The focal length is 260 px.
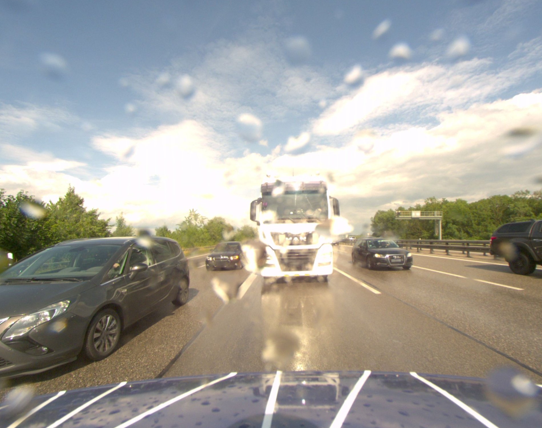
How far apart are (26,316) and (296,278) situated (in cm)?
657

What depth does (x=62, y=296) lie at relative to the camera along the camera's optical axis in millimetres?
3318

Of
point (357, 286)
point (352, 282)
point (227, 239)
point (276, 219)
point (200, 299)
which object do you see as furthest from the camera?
point (227, 239)

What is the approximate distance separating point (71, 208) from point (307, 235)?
2083 cm

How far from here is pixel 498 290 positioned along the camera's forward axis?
673cm

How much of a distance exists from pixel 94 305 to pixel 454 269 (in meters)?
12.6

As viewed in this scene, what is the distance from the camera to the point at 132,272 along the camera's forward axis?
436 centimetres

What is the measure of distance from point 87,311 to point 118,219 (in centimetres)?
2690

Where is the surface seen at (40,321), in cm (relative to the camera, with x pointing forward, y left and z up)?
(281, 249, -117)

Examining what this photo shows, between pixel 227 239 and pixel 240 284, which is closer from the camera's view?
pixel 240 284

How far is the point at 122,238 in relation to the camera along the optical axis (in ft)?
69.6

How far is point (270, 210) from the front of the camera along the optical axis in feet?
31.5

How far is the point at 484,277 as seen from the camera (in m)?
8.80

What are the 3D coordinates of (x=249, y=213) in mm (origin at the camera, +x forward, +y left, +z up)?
(8686, 676, 21)

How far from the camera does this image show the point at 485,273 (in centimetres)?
931

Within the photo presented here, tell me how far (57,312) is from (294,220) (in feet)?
27.7

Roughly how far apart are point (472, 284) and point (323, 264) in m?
4.59

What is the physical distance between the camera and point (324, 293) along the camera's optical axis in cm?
756

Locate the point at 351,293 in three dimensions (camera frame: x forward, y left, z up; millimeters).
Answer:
(7135, -2311, -2257)

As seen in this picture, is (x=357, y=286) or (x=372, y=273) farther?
(x=372, y=273)

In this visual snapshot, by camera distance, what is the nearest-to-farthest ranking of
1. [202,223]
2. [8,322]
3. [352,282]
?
1. [8,322]
2. [352,282]
3. [202,223]

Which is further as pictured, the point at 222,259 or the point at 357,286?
the point at 222,259

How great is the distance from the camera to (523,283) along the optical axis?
7359 millimetres
